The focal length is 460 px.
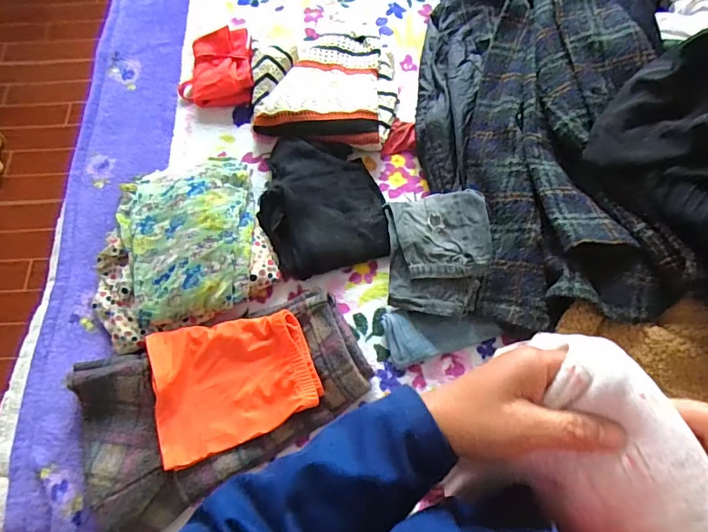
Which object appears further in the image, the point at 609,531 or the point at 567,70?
the point at 567,70

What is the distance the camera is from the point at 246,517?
0.27 metres

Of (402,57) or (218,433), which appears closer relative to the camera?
(218,433)

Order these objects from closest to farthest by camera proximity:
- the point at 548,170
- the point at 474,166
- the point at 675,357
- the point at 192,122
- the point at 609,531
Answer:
the point at 609,531
the point at 675,357
the point at 548,170
the point at 474,166
the point at 192,122

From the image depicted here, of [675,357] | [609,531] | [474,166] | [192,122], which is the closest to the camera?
[609,531]

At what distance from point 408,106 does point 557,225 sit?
38.5 cm

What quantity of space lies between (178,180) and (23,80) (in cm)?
134.5

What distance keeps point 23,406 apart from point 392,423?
2.045 feet

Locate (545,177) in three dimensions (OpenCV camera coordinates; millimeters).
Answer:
(272, -126, 653)

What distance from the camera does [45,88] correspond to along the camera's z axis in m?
1.69

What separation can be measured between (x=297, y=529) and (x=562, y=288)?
0.47 metres

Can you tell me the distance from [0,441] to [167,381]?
0.892 feet

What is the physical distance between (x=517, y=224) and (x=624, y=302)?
16.9 cm

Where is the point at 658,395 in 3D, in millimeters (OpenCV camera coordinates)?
(170, 73, 257)

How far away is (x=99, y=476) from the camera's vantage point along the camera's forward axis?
0.58 metres

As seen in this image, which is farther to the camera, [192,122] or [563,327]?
[192,122]

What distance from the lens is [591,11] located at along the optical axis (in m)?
0.73

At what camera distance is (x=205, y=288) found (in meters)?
0.65

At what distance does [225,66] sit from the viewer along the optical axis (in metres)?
0.82

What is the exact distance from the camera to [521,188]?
0.67 metres

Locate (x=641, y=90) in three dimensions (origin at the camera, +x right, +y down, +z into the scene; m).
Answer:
(0.400, -0.245, 0.641)

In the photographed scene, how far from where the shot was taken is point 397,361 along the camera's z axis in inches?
25.95

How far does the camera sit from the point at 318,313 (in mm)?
645
